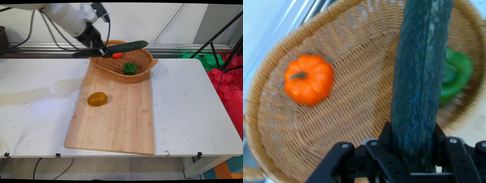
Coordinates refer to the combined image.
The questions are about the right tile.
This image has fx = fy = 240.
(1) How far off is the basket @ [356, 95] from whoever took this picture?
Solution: around 40.4 cm
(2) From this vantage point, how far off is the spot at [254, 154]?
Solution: around 33.8 cm
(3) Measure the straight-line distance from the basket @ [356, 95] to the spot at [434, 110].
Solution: around 25.9 cm
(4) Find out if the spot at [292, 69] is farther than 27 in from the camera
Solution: no
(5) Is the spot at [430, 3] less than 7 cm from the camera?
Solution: no
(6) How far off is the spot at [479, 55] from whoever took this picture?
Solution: around 31.6 cm
